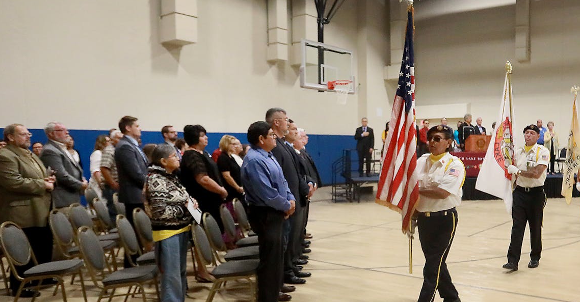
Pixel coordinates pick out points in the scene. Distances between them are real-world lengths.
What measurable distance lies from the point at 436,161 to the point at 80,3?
343 inches

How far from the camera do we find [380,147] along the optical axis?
17529 mm

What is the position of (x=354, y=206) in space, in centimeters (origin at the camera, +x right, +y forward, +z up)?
(157, 1119, -134)

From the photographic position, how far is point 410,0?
380 centimetres

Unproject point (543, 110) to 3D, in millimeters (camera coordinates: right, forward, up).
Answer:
(8412, 15371, 1354)

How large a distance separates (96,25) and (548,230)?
31.1 feet

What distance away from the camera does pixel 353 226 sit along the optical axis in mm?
8414

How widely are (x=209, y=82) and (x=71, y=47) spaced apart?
3.52 m

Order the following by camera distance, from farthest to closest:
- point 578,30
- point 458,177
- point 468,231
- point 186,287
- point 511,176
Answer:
point 578,30
point 468,231
point 511,176
point 186,287
point 458,177

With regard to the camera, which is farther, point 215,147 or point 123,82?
point 215,147

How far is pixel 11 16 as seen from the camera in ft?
28.8

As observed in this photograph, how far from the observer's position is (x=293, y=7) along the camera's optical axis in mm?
14276

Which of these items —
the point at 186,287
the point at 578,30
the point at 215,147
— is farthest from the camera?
the point at 578,30

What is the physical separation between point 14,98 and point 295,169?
6.74 m

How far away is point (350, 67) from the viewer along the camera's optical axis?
48.3 ft

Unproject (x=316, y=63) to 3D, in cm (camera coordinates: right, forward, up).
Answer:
(77, 1369, 254)

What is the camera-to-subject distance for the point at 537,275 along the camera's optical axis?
4940 millimetres

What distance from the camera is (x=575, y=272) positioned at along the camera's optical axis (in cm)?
504

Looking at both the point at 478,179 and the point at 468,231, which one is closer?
the point at 478,179

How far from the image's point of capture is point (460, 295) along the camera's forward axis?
4.34m

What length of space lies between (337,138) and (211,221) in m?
12.0

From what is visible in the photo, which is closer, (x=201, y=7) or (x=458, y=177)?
(x=458, y=177)

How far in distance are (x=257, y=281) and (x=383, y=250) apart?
3.05 metres
